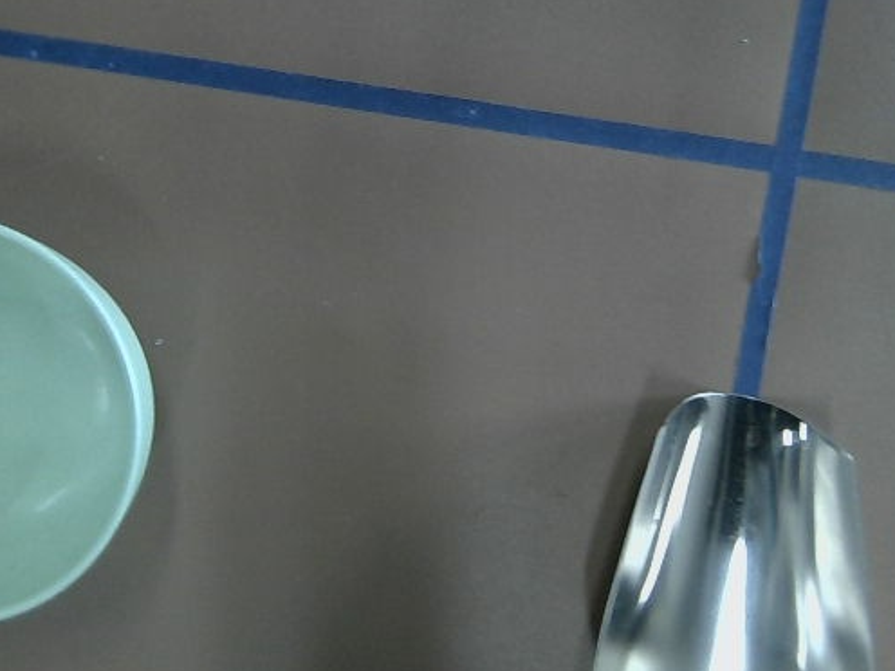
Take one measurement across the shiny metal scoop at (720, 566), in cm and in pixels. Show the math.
Actual span ≈ 8.9 cm
Edge pixels: (618, 566), (863, 566)
Apparent span = 863 − 618 = 245 px
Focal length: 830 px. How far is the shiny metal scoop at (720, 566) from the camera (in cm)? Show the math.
Depth = focal length × actual span / apparent span = 830 × 8.9 / 245 = 30.2 cm
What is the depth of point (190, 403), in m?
0.32
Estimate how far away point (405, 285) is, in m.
0.32
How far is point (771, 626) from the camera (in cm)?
29.2
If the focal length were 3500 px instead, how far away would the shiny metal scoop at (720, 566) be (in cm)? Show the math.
Depth = focal length × actual span / apparent span = 3500 × 8.9 / 245 = 127.1 cm
